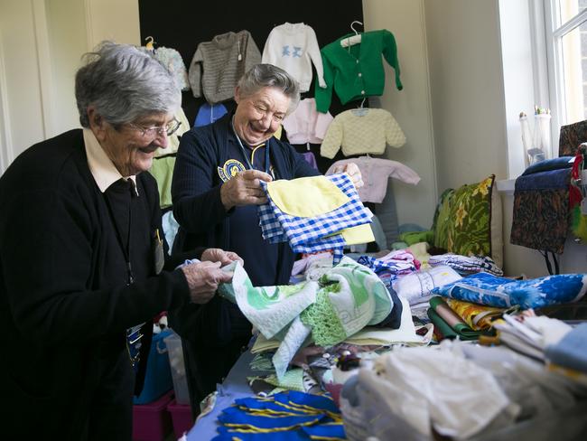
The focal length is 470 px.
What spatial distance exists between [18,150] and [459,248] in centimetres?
350

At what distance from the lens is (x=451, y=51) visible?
326 centimetres

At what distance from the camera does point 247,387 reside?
1.15 metres

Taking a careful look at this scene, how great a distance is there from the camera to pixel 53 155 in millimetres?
1100

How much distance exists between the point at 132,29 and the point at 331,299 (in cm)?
399

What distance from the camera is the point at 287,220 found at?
1395 mm

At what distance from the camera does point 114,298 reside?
103 centimetres

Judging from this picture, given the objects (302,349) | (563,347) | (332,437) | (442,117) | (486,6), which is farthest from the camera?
(442,117)

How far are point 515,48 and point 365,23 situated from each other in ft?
6.37

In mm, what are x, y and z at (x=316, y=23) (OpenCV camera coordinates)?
(191, -1626, 3873)

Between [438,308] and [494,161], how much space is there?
1.38 metres

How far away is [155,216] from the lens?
4.88 ft

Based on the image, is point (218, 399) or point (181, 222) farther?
point (181, 222)

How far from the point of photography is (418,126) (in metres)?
3.95

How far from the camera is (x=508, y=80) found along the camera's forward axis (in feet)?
7.71

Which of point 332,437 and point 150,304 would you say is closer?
point 332,437

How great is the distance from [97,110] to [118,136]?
8 centimetres

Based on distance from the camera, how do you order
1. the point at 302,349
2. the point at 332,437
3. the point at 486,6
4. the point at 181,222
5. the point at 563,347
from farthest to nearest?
the point at 486,6, the point at 181,222, the point at 302,349, the point at 332,437, the point at 563,347

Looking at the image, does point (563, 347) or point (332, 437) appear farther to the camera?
point (332, 437)

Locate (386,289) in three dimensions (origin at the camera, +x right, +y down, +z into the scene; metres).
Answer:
(0.25, 0.19, 1.27)

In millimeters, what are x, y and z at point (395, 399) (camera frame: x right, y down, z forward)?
(131, 231, 602)

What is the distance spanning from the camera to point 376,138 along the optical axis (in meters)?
3.66

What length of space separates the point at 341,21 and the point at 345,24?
0.14ft
